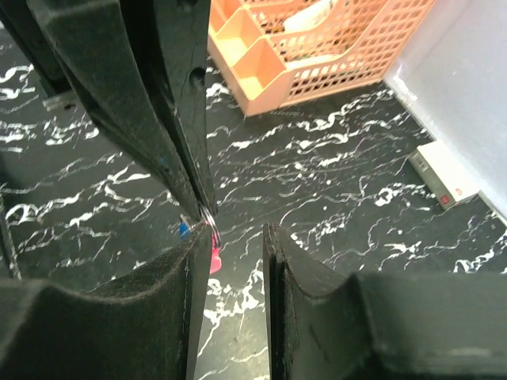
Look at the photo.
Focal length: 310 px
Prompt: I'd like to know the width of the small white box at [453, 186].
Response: It's about 6.5 centimeters across.

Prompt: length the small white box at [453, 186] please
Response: It's 11.4 centimeters long.

